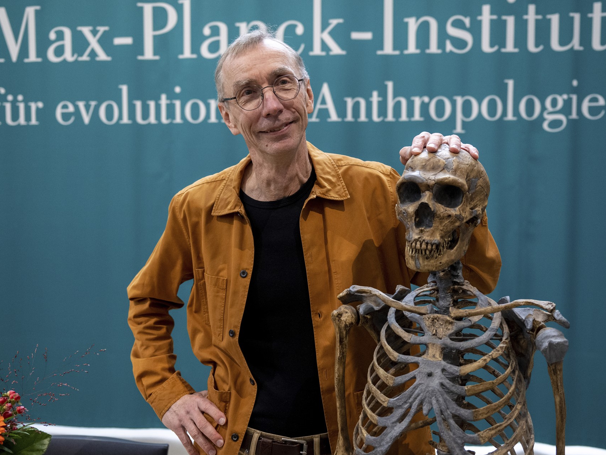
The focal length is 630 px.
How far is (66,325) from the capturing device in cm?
280

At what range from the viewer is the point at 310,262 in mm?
1603

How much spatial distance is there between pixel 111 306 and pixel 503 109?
1.86 m

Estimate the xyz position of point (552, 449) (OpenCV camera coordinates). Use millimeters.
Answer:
(1025, 913, 2593)

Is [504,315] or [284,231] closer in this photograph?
[504,315]

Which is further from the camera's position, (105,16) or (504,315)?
(105,16)

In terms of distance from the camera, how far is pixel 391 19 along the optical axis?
8.27ft

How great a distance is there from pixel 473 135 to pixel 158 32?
54.2 inches

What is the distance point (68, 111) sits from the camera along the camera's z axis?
2.73 metres

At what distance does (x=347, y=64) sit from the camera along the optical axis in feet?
8.40

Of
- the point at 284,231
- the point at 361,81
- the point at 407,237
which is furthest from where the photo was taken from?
the point at 361,81

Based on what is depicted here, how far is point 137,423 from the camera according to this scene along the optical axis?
280 centimetres

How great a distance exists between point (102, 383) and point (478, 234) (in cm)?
200

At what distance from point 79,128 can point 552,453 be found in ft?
7.95

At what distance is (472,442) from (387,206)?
70cm

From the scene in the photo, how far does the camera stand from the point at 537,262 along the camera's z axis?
8.36ft

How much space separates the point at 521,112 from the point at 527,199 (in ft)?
1.14

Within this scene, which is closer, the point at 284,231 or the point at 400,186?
the point at 400,186

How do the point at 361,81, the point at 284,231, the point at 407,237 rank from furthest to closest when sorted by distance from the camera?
the point at 361,81
the point at 284,231
the point at 407,237

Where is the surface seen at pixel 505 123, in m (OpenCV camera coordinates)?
(0.81, -0.42, 2.52)

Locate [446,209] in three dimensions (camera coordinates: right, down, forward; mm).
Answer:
(292, -37, 1285)

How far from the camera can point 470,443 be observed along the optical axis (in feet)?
3.74

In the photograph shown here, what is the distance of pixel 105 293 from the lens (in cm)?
277
